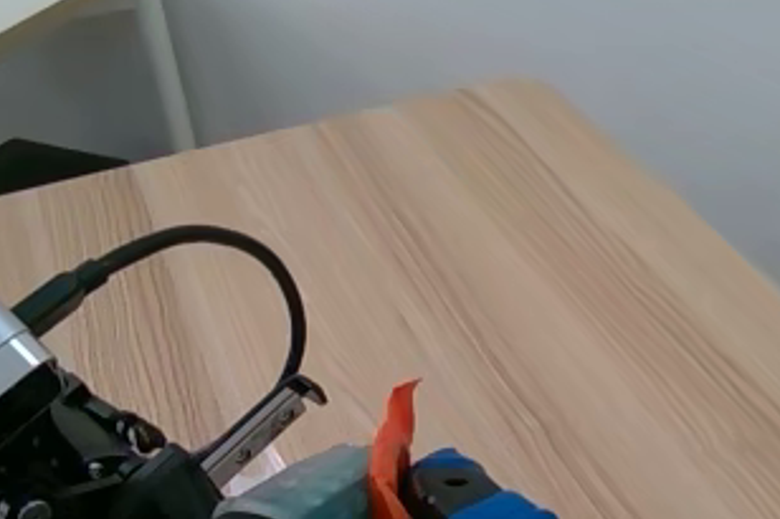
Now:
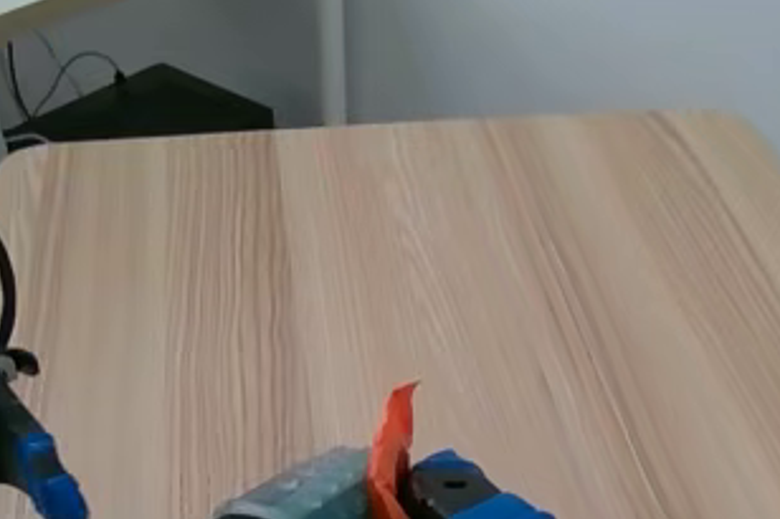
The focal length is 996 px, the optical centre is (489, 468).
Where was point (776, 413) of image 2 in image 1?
[599, 308]
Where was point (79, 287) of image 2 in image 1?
out of view
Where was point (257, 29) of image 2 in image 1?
[97, 89]
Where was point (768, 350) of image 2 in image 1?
[586, 261]
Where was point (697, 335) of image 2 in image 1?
[525, 260]
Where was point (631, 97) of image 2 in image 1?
[449, 85]
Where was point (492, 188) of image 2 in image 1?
[332, 177]
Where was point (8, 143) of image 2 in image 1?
out of view
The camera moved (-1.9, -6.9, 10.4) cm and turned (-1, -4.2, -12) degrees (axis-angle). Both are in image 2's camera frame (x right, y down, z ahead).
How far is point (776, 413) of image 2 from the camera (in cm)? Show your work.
In image 1: (599, 308)
Lens distortion: small
Corrected for the turn = (599, 308) rotated by (1, 4.2, 12) degrees = (707, 323)
Parallax in y = 323 − 413 = -90 px
Pixels from centre = 323 − 468 = -145 px
Depth = (focal length × move down − pixels from centre × move ahead) / parallax = (996 × (-6.9) − (-145) × 10.4) / (-90) = (-6872.4 − (-1508)) / (-90) = -5364.4 / (-90) = 59.6 cm
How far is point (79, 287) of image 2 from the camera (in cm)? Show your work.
In image 1: out of view, so can't triangulate
Depth by eye ≈ 63.3 cm
